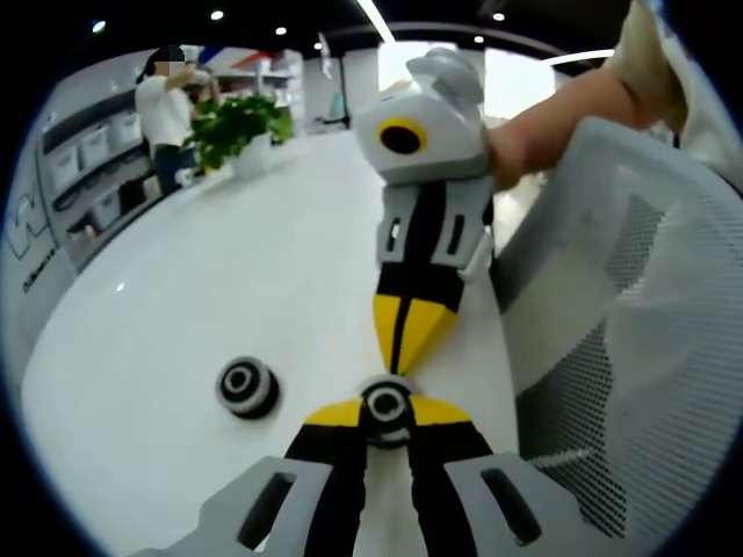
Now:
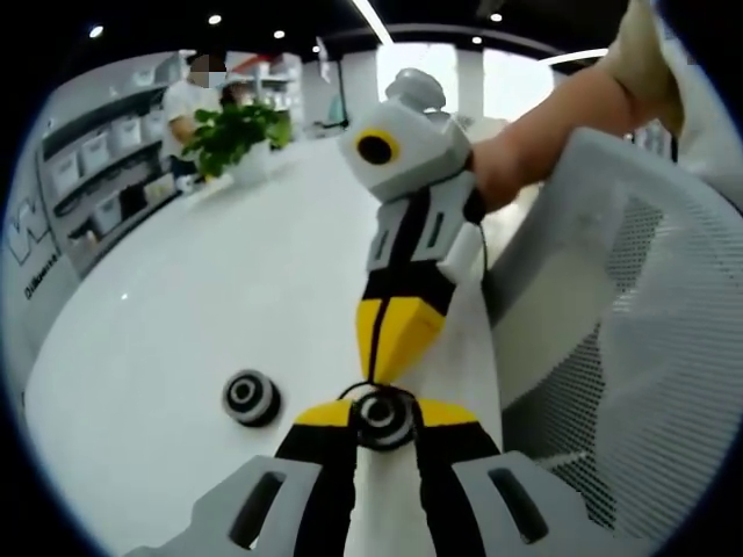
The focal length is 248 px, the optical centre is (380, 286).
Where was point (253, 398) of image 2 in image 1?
[249, 387]
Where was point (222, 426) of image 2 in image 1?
[215, 417]
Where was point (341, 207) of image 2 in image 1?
[343, 198]
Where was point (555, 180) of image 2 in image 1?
[559, 174]
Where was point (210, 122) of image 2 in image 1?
[211, 114]
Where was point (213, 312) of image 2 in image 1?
[210, 301]
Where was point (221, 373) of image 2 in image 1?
[216, 361]
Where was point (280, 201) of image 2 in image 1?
[281, 193]
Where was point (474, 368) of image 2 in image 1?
[482, 358]
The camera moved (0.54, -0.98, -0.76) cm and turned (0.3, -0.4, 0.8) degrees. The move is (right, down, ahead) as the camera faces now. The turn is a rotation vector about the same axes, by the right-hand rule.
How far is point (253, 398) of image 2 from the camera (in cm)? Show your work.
Match in image 1: (249, 387)
Lens distortion: too large to triangulate
Depth ≈ 13.8 cm
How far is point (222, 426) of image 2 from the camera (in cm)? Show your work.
Match in image 1: (215, 417)
Lens distortion: too large to triangulate
Depth ≈ 13.6 cm
